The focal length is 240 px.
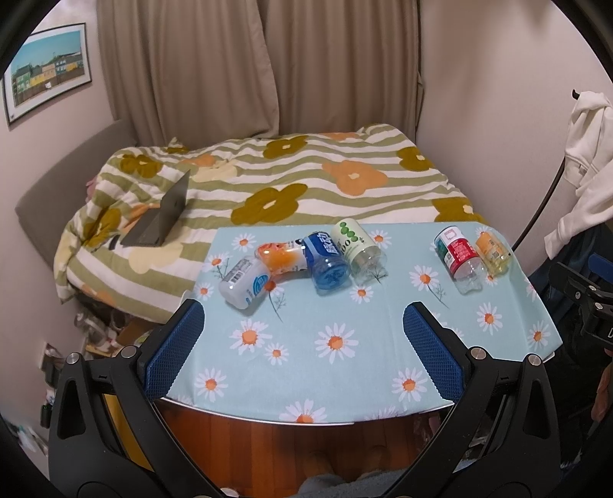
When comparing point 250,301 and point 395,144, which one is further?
point 395,144

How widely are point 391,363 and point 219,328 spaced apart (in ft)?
0.902

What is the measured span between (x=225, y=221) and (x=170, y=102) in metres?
1.191

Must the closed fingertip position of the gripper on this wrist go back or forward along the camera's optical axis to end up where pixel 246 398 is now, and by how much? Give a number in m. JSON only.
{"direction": "forward", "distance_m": 0.133}

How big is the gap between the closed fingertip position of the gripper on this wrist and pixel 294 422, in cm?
23.5

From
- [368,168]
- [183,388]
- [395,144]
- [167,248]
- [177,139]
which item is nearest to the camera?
[183,388]

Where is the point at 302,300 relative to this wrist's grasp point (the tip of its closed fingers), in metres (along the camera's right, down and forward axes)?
(-0.004, 0.075, 0.256)

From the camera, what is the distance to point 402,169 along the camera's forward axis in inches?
40.62

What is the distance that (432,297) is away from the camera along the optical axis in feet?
1.195

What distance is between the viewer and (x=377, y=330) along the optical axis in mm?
334

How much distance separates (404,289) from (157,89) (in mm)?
1809

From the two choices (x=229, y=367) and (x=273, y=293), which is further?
(x=273, y=293)

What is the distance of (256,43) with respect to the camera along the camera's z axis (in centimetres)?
99.3

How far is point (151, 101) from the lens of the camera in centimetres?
121.2

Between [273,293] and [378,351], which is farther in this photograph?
[273,293]

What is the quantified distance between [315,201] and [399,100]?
1118mm

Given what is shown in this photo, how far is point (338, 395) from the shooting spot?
26.3 cm

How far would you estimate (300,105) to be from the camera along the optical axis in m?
1.407

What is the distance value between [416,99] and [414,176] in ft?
2.382

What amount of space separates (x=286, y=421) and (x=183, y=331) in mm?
255

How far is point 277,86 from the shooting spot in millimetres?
1259

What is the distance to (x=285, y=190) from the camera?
936 millimetres

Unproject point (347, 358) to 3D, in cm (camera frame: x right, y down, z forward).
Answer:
(6.2, 17.9, 30.5)

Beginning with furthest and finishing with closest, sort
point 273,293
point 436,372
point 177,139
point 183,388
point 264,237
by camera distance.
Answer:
point 177,139
point 264,237
point 273,293
point 183,388
point 436,372

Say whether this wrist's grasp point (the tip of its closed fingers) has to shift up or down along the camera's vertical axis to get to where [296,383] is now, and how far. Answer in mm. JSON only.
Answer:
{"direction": "down", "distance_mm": 171}

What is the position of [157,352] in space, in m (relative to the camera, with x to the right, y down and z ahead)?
(-0.054, 0.043, 0.066)

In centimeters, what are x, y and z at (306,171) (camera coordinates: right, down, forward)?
(0.8, -27.2, 99.1)
